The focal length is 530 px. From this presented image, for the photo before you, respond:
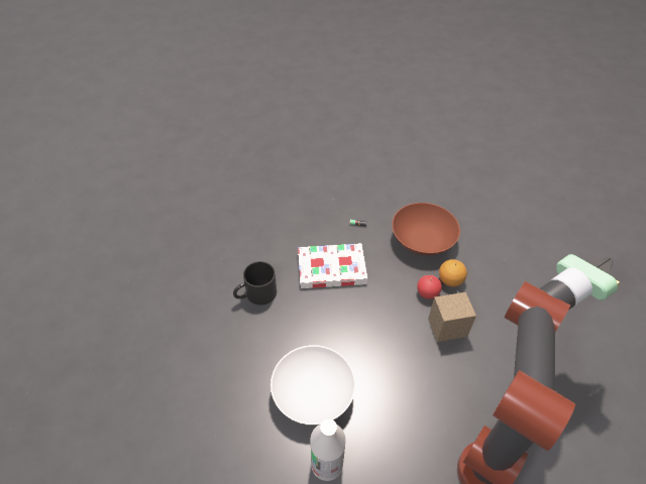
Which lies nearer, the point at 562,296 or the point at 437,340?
the point at 562,296

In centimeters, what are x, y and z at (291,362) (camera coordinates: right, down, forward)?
(-7.5, 28.5, 125.6)

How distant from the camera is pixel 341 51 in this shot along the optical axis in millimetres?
2210

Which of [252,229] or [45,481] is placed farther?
[252,229]

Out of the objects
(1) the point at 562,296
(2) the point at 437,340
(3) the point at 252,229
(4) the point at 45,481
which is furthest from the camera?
(3) the point at 252,229

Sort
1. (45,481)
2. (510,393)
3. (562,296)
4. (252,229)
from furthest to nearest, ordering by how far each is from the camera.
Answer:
1. (252,229)
2. (45,481)
3. (562,296)
4. (510,393)

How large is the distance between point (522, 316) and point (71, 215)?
129.9cm

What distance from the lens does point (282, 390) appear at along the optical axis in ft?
4.006

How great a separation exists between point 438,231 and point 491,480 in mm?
722

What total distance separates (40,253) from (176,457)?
2.428ft

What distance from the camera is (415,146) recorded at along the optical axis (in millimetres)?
1818

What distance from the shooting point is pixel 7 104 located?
1958mm

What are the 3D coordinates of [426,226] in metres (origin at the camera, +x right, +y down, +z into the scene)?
(0.306, -0.046, 1.571)

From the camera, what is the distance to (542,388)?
830 millimetres

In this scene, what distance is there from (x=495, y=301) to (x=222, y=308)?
719 millimetres

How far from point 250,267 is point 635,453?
0.980m

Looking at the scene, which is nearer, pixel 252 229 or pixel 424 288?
pixel 424 288

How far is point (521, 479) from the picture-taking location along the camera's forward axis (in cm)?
111.7

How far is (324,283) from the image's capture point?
4.667 ft

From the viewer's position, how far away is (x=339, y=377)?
1246 mm

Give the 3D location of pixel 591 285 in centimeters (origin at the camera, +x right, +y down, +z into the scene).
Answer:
(53.1, 8.7, 104.8)

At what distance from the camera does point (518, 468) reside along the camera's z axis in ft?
3.282

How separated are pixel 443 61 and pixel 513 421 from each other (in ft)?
5.573
